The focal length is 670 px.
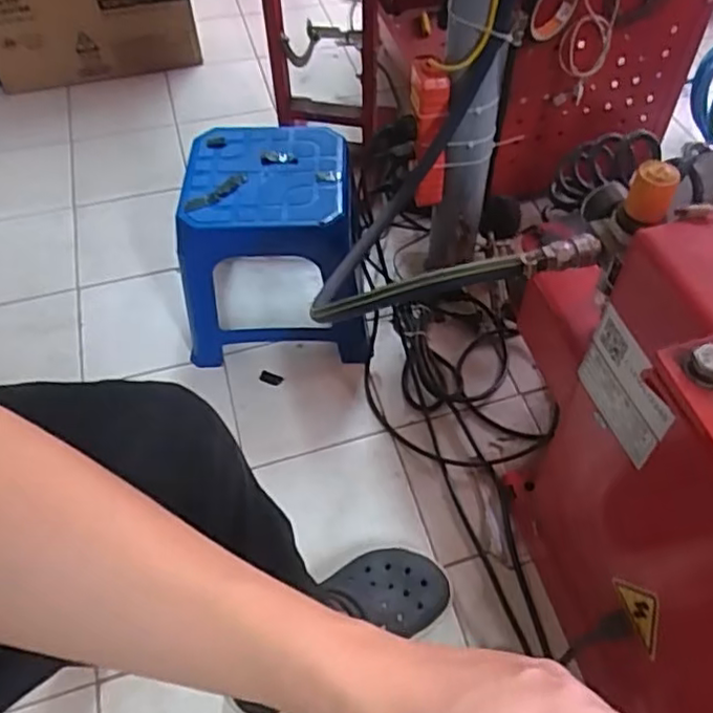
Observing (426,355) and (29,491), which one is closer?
(29,491)

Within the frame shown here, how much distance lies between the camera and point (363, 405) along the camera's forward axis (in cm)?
99.0

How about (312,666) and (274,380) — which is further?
(274,380)

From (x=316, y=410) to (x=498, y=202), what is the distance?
0.453m

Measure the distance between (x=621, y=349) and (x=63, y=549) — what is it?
1.281 ft

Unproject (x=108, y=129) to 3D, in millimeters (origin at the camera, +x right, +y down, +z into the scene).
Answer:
(-530, -491, 1477)

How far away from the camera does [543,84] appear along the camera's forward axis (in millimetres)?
968

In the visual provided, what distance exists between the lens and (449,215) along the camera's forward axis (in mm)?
1008

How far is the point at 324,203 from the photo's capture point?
2.877 feet

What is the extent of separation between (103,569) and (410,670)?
0.129m

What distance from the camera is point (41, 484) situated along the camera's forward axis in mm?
295

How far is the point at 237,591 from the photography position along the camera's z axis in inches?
11.23

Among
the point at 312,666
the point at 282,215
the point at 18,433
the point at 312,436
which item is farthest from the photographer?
the point at 312,436

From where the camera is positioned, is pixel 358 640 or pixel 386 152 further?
pixel 386 152

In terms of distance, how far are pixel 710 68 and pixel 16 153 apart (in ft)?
4.569

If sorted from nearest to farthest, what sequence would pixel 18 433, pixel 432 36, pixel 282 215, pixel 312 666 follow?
pixel 312 666, pixel 18 433, pixel 282 215, pixel 432 36

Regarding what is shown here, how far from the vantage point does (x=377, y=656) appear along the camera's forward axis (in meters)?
0.274

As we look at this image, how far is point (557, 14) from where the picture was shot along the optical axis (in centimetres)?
87.1

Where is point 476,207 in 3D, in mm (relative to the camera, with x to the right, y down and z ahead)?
(183, -227, 996)

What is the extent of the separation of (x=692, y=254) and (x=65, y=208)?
1161mm

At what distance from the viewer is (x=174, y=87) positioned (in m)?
1.552

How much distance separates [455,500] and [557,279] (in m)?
0.376

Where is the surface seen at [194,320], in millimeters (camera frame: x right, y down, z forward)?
(-224, -52, 962)
